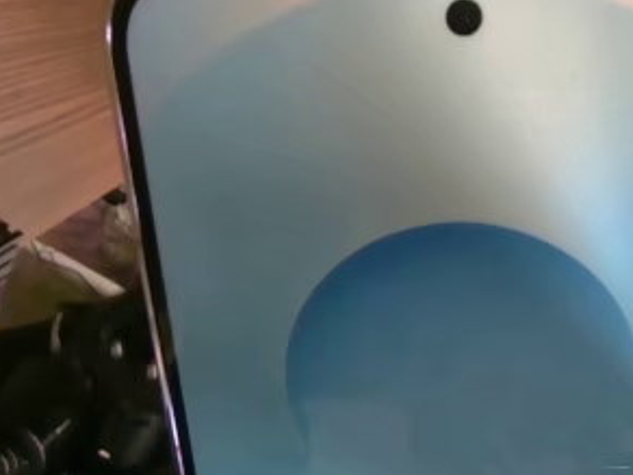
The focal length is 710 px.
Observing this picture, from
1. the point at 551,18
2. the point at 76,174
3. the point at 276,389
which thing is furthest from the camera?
the point at 76,174

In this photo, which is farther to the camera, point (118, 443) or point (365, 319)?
point (118, 443)

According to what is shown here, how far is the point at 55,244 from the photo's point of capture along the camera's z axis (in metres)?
2.586

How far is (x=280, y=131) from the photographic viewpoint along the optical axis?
75 millimetres

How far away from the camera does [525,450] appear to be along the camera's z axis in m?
0.082

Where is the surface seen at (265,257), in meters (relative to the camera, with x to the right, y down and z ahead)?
(-0.005, 0.002, 0.080)

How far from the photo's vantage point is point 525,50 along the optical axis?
0.066 m

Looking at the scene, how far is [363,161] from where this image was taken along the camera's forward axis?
74mm

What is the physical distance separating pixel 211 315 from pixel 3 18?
448 millimetres

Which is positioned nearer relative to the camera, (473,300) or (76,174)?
(473,300)

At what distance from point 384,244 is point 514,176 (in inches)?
0.62

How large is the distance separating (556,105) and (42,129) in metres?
0.594

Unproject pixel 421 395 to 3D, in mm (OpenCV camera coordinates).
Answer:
(13, 19, 82)

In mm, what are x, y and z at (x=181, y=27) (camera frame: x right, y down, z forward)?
(-13, -21, 73)

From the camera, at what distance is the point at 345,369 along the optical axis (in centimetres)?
8.3

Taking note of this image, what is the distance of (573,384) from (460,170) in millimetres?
29

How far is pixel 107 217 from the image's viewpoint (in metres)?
2.623

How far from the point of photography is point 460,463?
8.5cm

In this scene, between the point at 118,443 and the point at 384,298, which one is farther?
the point at 118,443

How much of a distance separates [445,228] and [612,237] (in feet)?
0.059

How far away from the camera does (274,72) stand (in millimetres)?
73

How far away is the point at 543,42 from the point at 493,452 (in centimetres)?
4.9

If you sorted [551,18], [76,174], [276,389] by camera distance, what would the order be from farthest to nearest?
[76,174], [276,389], [551,18]
